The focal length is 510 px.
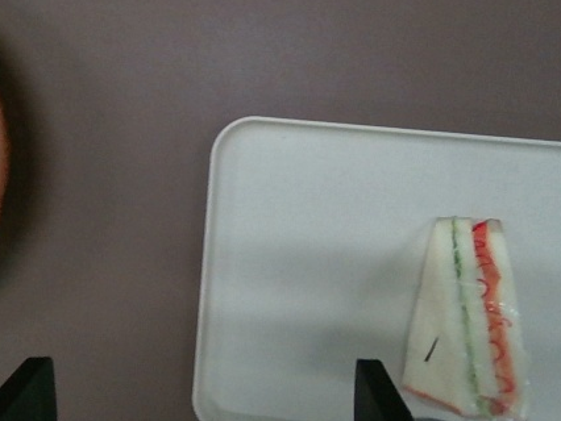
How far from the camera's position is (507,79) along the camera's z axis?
38.8cm

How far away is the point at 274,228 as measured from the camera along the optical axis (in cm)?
40.9

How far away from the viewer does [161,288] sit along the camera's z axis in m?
0.42

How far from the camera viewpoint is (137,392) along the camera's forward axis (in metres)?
0.43

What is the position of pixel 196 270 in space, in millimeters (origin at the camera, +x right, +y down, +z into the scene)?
(-69, 49, 418)

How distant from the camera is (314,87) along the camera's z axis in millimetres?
395

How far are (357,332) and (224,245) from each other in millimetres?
128

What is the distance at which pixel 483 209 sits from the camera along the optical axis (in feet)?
1.31

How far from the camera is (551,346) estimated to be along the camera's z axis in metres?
0.41

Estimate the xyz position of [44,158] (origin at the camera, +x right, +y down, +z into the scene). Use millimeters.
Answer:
(-197, -43, 411)

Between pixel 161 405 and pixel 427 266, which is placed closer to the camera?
pixel 427 266

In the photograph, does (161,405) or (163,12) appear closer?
(163,12)

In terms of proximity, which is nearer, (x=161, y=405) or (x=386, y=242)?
(x=386, y=242)

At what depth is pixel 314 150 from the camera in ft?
1.31

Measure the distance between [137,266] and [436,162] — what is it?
253mm

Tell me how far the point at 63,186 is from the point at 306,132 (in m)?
0.20

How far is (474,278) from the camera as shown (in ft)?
1.24

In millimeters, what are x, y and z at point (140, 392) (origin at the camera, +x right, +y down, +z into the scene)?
(-121, 157, 434)

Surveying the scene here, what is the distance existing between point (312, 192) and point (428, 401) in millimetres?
190

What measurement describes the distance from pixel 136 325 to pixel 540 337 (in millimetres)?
323

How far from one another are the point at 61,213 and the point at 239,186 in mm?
152
